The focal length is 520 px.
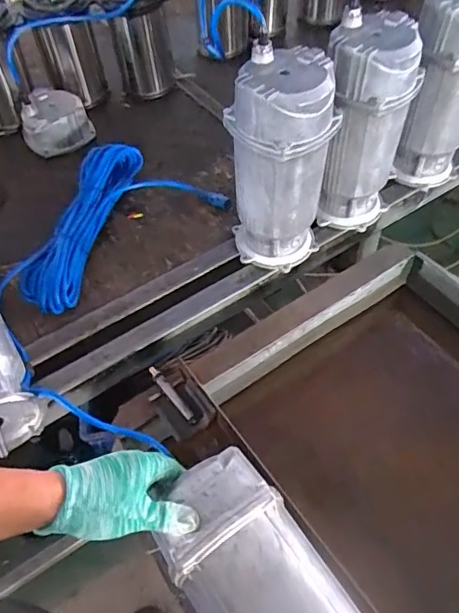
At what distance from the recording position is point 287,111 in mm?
612

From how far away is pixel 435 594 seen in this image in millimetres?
731

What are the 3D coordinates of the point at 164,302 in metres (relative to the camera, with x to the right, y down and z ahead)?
(-0.101, -0.005, 0.795)

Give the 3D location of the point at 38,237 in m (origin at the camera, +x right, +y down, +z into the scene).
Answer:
(-0.344, -0.124, 0.928)

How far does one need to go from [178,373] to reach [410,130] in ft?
1.85

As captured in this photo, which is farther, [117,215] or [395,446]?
[117,215]

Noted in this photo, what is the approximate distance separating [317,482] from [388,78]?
58.3cm

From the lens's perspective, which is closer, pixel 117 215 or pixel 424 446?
pixel 424 446

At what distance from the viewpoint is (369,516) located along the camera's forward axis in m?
0.78

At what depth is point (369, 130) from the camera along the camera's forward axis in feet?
2.34

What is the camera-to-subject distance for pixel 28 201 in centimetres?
100.0

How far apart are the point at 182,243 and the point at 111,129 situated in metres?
0.40

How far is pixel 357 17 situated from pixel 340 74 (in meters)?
0.09

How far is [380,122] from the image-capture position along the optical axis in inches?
27.86

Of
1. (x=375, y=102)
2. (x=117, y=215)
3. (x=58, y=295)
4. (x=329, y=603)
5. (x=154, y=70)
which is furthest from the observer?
(x=154, y=70)

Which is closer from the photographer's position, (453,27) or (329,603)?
(329,603)

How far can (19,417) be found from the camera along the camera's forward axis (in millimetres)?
644

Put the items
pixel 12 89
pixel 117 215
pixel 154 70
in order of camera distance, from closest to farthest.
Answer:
pixel 117 215 < pixel 12 89 < pixel 154 70

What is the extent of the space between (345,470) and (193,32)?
0.99m

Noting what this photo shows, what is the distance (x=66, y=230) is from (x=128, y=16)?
464mm

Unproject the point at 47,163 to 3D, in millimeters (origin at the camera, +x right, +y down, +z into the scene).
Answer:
(-370, -291, 1047)

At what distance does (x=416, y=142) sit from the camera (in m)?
0.88

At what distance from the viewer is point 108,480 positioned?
464 millimetres
